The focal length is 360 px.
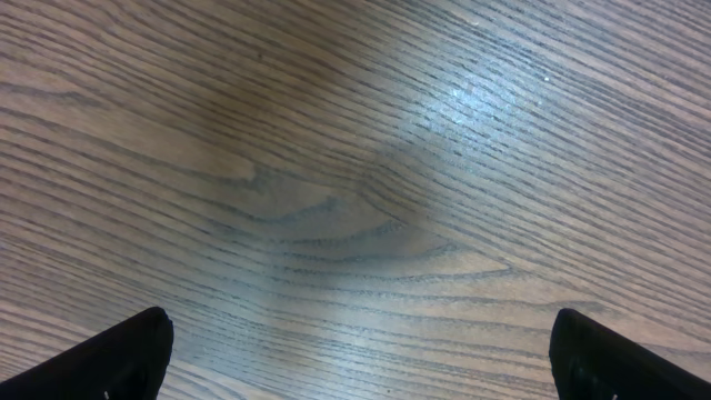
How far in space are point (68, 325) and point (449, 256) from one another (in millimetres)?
208

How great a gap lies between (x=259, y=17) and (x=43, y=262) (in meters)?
0.166

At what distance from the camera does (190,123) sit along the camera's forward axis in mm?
162

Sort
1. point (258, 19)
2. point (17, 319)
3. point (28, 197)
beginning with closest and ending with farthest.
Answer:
1. point (258, 19)
2. point (28, 197)
3. point (17, 319)

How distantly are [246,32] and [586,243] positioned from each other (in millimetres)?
186

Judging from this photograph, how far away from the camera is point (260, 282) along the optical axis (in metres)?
0.185

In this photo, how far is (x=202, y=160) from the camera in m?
0.167

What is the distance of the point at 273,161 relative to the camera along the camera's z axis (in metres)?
0.167

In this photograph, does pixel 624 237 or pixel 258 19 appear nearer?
pixel 258 19

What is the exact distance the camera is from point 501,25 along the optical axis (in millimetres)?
149

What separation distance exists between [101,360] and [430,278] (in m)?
0.144

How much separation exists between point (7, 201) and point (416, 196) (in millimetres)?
198

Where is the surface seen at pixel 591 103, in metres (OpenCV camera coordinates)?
(0.103, -0.043, 0.157)

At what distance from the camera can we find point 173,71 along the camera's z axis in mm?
155

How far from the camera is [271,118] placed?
0.528 ft

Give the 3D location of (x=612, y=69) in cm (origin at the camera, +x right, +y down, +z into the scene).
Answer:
(11.0, -5.7, 15.3)

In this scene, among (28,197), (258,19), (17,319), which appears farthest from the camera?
(17,319)

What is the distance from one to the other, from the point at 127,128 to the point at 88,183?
0.036 meters

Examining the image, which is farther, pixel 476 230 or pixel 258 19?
pixel 476 230

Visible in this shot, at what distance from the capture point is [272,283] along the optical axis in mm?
185

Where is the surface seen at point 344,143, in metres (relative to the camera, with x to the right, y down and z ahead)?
(-0.006, -0.026, 0.164)

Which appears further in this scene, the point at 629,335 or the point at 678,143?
the point at 629,335

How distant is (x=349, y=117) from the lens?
160 mm
